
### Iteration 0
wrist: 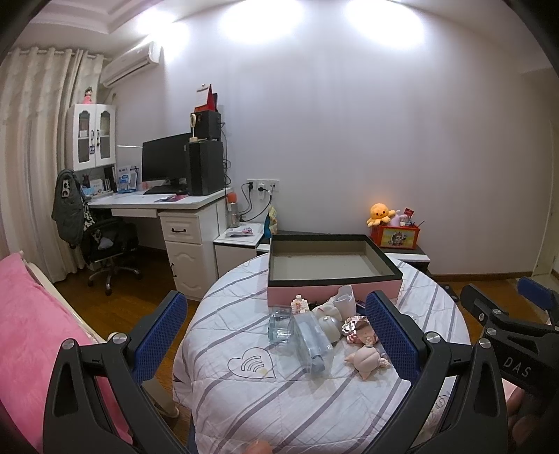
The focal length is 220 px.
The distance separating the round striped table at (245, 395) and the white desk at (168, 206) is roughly 1.233 m.

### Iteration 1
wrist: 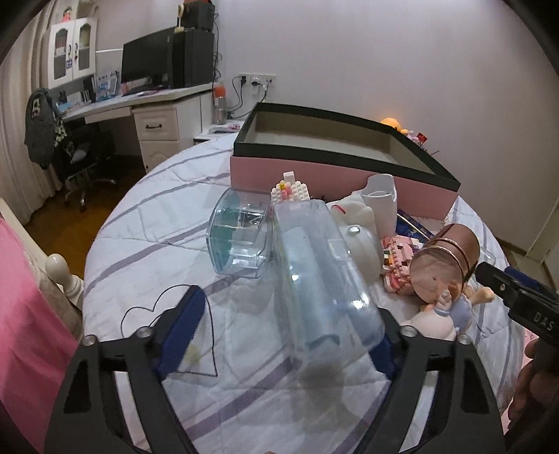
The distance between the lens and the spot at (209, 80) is 1.083 m.
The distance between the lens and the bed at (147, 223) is 0.174 m.
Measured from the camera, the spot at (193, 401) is 0.081 m away.
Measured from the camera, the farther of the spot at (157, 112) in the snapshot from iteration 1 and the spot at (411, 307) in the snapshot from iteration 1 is the spot at (157, 112) in the snapshot from iteration 1.
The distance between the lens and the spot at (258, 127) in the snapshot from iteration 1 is 0.374 m.
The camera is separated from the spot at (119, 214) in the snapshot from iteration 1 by 0.180 m.
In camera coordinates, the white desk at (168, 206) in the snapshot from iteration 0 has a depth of 1.221 m.
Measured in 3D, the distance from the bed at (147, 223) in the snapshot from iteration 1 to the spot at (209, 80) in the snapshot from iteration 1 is 1.344 m.
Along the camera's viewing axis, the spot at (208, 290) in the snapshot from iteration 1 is 0.135 m out.
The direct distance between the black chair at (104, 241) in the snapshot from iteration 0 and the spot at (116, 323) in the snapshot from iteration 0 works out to 0.684 m.
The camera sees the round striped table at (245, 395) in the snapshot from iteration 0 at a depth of 0.217 m.
